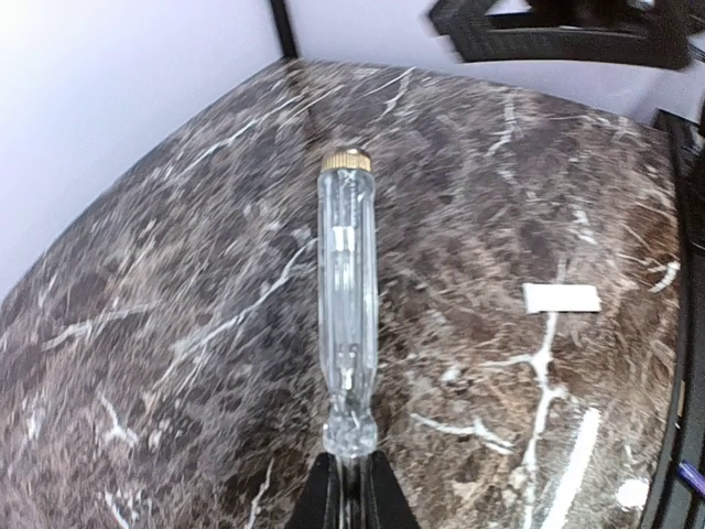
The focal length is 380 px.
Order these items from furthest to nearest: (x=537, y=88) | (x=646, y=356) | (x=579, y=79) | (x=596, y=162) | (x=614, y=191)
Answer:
(x=537, y=88)
(x=579, y=79)
(x=596, y=162)
(x=614, y=191)
(x=646, y=356)

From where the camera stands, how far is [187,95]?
585mm

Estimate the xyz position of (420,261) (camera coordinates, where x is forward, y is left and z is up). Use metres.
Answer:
(0.310, -0.064, 0.003)

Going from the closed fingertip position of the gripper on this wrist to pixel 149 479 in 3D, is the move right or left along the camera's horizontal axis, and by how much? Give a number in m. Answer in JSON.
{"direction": "left", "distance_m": 0.146}

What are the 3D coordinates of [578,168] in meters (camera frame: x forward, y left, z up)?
(0.352, -0.259, 0.108)

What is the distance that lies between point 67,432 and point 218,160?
367 mm

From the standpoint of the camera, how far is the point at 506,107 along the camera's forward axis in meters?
0.446

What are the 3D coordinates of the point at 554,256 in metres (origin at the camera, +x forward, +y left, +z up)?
(0.289, -0.180, 0.008)

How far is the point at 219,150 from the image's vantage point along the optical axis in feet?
1.584

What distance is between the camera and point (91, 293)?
0.354 meters

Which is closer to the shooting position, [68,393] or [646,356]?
[646,356]

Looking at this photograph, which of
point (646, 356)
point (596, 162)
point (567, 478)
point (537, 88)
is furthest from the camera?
point (537, 88)

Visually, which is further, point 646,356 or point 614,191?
point 614,191

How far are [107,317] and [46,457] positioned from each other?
0.155 metres

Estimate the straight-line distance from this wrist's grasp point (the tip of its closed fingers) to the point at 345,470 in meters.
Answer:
0.012

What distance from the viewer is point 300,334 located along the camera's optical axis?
11.22 inches

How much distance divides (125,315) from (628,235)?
49.1cm

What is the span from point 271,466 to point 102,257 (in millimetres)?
325

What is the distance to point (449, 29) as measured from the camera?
0.096m

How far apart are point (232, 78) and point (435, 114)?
42.3cm

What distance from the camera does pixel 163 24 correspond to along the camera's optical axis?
488 mm

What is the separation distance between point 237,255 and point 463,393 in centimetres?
23.5

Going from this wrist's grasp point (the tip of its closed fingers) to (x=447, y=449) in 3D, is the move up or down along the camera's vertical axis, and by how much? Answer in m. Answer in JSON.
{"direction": "down", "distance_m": 0.061}

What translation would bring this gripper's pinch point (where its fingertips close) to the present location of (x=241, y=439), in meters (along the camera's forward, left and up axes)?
(0.146, 0.073, -0.067)

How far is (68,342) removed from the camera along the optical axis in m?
0.316

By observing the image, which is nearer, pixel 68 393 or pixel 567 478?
pixel 567 478

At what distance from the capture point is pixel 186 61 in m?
0.555
